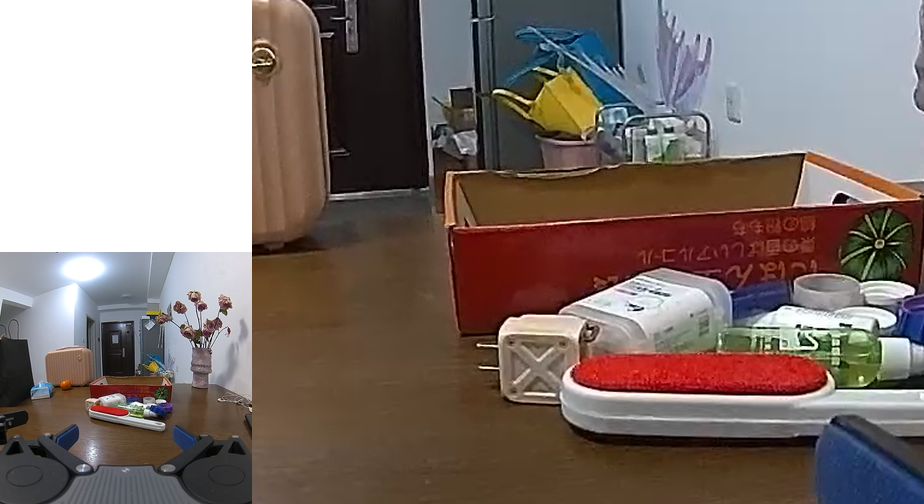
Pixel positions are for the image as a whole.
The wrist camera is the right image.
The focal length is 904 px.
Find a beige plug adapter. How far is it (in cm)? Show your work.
Location: (537, 362)
Endpoints: (537, 404), (542, 315)
Span in the image = √((542 - 537)² + (404 - 315)²) = 89 px
Physical span ≈ 4.7 cm
Distance from the camera = focal length · physical span / span in the image = 904 · 4.7 / 89 = 47.7 cm
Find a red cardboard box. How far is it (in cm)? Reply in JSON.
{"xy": [682, 253], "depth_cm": 57.2}
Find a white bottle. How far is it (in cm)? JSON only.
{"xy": [652, 313], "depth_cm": 47.5}
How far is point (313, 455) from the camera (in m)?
0.413
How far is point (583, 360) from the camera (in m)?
0.445
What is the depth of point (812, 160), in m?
0.782
